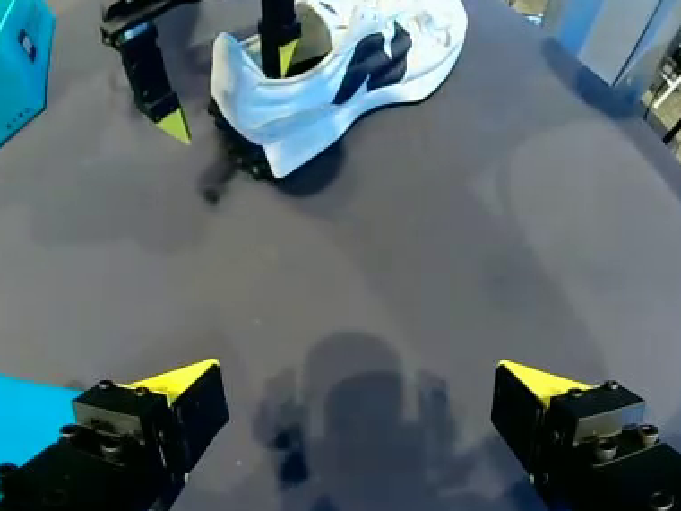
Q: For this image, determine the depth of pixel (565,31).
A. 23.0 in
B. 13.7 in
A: A
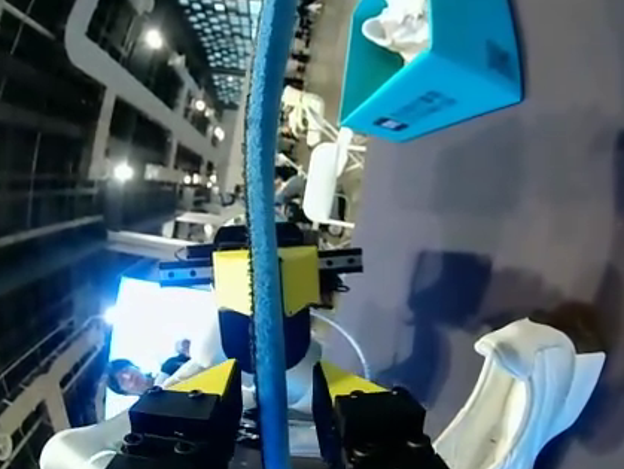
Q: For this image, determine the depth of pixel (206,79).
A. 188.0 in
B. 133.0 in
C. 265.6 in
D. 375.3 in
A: C
